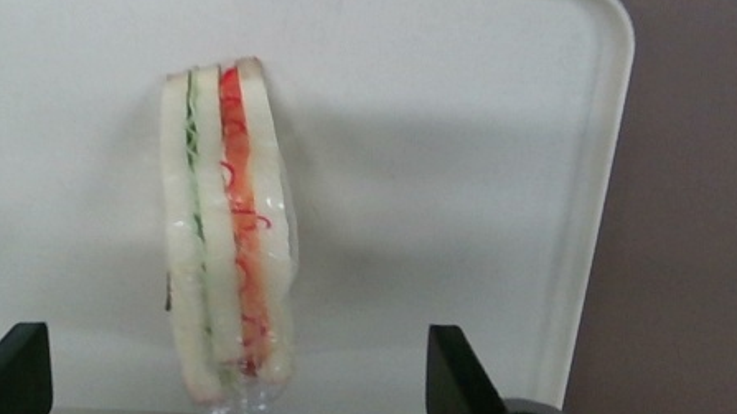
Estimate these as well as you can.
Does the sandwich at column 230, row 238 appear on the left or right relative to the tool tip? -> left
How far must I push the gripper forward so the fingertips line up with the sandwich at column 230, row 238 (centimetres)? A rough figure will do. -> approximately 10 centimeters
